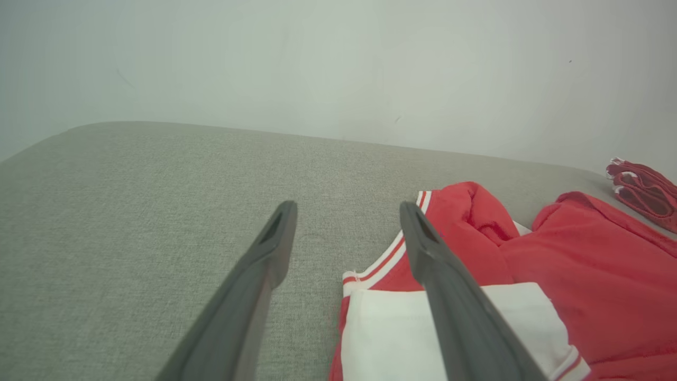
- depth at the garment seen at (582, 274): 17.3 centimeters.
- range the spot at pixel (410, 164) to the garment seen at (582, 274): 23.6 centimeters.
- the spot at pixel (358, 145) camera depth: 40.8 centimeters.
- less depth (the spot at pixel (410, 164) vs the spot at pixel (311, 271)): The spot at pixel (311, 271).
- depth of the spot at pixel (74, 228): 19.0 centimeters.
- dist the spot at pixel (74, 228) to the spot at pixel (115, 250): 4.9 centimeters.
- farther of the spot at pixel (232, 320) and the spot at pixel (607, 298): The spot at pixel (607, 298).
